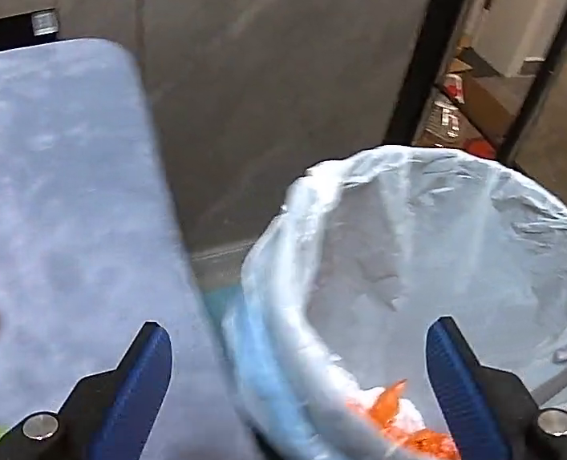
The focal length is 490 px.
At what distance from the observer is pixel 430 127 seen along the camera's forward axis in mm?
1097

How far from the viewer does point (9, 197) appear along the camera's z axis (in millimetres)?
280

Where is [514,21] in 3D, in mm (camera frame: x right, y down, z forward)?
(416, -371, 762)

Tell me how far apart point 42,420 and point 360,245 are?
340 millimetres

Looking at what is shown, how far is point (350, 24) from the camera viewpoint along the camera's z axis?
2.516 feet

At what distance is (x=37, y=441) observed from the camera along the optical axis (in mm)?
71

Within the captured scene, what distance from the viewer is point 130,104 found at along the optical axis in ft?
1.168

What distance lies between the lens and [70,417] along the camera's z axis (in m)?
0.080

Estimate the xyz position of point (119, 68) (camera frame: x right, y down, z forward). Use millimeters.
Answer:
(-139, -134, 385)

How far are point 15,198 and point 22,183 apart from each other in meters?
0.014

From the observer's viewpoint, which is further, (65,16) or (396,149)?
(65,16)

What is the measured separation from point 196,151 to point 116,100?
1.656ft

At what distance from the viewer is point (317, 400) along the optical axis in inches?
8.91

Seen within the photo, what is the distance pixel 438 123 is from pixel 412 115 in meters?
0.110

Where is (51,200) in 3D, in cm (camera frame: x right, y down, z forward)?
(-14.5, -1.7, 28.5)

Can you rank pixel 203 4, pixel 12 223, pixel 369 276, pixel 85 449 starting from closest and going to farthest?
pixel 85 449 < pixel 12 223 < pixel 369 276 < pixel 203 4

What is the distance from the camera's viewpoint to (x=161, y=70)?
0.702 m

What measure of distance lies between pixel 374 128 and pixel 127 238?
80.7 cm

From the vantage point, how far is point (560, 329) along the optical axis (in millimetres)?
338

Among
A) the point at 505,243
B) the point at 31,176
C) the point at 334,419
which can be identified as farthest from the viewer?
the point at 505,243

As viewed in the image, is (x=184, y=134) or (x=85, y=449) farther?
(x=184, y=134)

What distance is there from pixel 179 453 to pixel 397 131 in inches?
37.42

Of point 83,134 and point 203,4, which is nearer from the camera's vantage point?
point 83,134
